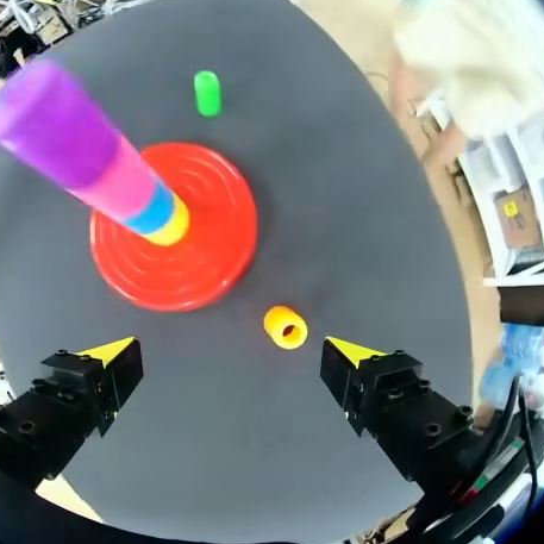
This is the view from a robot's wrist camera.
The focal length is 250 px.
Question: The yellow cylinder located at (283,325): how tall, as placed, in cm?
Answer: Approx. 5.5 centimetres

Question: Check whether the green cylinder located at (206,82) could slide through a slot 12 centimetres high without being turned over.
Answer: Yep

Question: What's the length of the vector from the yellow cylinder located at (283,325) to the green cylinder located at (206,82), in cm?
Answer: Approx. 23.9 centimetres

